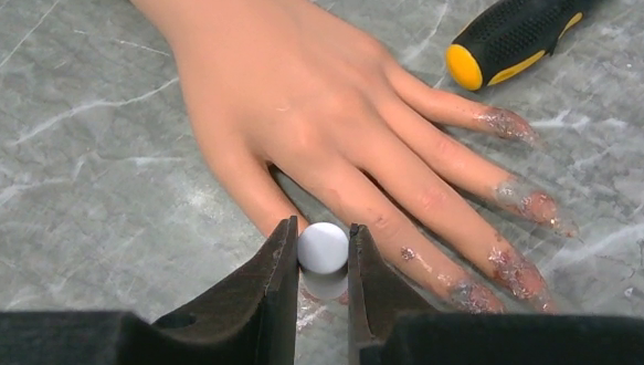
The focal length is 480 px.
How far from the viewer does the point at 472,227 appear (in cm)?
17.4

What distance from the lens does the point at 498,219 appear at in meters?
0.194

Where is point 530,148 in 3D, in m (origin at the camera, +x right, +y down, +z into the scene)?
(0.089, -0.014, 0.200)

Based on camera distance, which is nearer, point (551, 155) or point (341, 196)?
point (341, 196)

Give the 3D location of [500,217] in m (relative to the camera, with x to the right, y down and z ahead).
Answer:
(0.074, 0.014, 0.194)

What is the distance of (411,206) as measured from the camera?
179 mm

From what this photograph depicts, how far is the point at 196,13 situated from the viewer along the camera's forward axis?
190 mm

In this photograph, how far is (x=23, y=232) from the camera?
0.697ft

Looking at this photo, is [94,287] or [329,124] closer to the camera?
[329,124]

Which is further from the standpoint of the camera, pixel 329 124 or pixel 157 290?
pixel 157 290

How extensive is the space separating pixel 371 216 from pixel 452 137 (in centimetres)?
5.7

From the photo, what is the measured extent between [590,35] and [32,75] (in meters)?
0.261

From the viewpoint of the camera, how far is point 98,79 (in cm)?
22.8

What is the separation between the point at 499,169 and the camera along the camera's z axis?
182mm

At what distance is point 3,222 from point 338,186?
0.151 metres

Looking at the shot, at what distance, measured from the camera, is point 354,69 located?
0.612 ft

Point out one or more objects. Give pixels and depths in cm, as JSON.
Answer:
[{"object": "white round brush cap", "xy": [323, 247], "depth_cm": 13.7}, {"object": "yellow-and-black screwdriver", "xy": [531, 14], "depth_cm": 18.4}]
